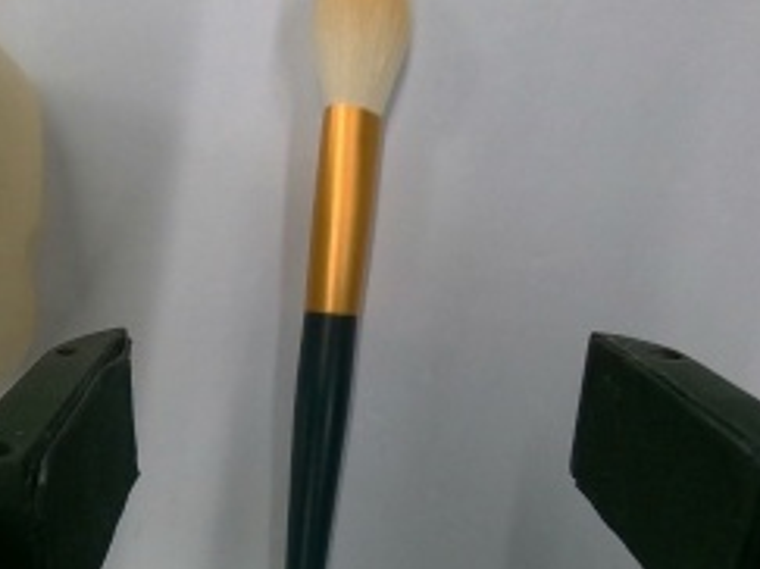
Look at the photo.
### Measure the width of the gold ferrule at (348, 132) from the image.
It measures about 14 millimeters.

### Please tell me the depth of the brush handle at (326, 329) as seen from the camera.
Looks like 154 millimeters.

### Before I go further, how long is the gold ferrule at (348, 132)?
I'd guess 46 millimeters.

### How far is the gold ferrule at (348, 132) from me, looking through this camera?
Looks like 150 millimeters.

